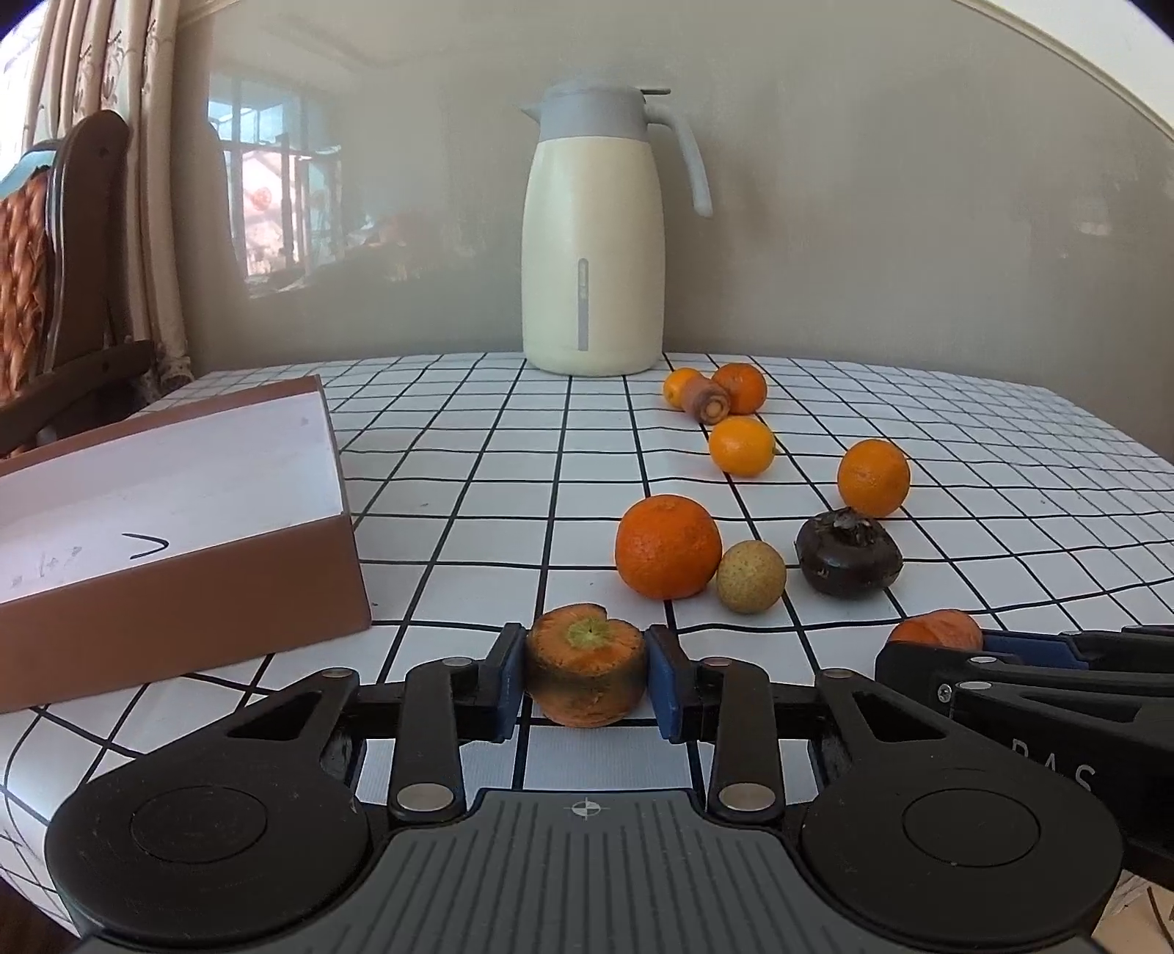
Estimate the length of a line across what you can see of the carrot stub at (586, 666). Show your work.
Real span ≈ 3.3 cm
Edge pixels: (585, 728), (588, 604)
Span in pixels = √((588 - 585)² + (728 - 604)²) = 124 px
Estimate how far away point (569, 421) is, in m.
0.38
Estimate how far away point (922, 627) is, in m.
0.15
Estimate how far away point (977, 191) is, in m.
0.48
